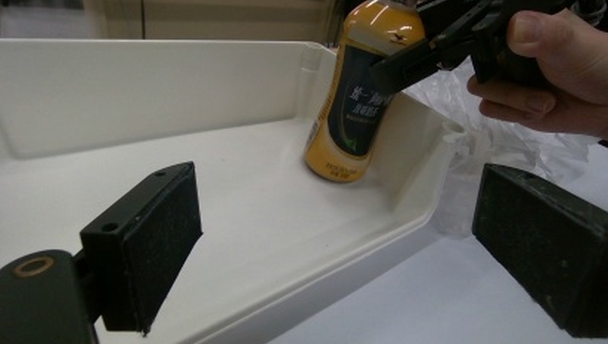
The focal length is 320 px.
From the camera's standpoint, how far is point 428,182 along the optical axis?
9.08 inches

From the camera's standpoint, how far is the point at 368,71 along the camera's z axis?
0.223 metres

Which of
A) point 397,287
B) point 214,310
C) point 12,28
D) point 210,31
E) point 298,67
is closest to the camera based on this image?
point 214,310

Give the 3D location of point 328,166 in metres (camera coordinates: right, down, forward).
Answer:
(0.020, -0.005, 0.270)

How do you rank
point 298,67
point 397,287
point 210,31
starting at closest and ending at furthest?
point 397,287 < point 298,67 < point 210,31

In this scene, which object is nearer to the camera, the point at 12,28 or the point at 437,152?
the point at 437,152

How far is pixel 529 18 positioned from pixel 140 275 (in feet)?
0.689

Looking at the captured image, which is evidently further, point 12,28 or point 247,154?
point 12,28

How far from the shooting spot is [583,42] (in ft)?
0.598

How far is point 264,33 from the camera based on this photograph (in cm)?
174.6

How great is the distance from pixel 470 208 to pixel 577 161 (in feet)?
0.775

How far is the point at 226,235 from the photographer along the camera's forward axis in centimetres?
21.6

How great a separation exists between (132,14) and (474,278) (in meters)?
1.601

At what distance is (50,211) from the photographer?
198 mm

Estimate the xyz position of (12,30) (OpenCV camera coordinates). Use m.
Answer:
(-1.860, -0.904, 2.038)

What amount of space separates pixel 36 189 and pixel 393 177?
268 millimetres

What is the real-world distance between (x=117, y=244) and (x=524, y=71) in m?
0.267

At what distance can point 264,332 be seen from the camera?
0.561 feet

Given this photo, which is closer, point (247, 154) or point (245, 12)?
point (247, 154)

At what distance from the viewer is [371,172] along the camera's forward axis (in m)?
0.303

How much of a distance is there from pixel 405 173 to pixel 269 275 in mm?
146

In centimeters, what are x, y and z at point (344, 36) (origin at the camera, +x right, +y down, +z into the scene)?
(2.9, -9.6, 22.7)

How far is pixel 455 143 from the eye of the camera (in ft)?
0.722
